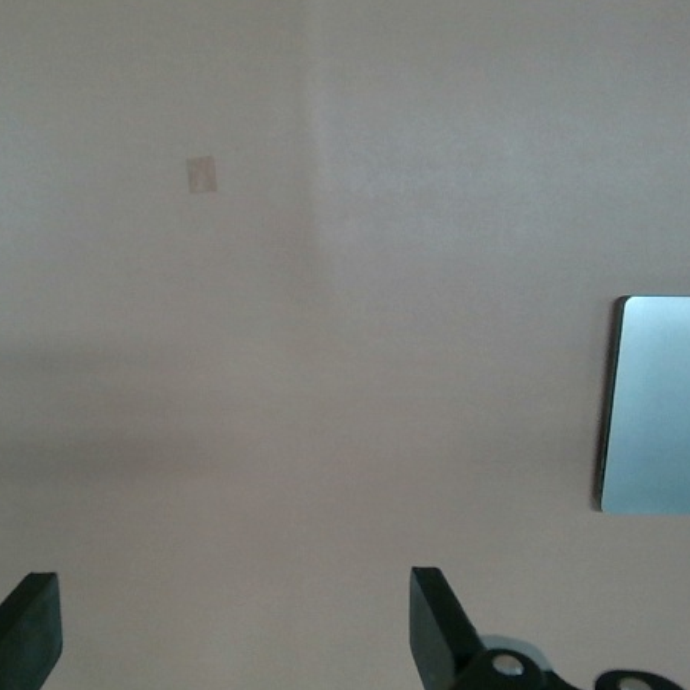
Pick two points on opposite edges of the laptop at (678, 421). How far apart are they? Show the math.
Actual size ≈ 21.0 cm
Opposite edges: (678, 297), (678, 513)
Size in pixels = 513 - 297 = 216 px
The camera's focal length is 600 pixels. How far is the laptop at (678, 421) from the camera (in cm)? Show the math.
Depth = focal length × actual size / size in pixels = 600 × 21.0 / 216 = 58.3 cm
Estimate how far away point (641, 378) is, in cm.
54.6
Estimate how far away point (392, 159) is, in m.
0.511
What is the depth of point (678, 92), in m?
0.508
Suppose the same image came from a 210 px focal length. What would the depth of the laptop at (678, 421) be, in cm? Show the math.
Depth = focal length × actual size / size in pixels = 210 × 21.0 / 216 = 20.4 cm
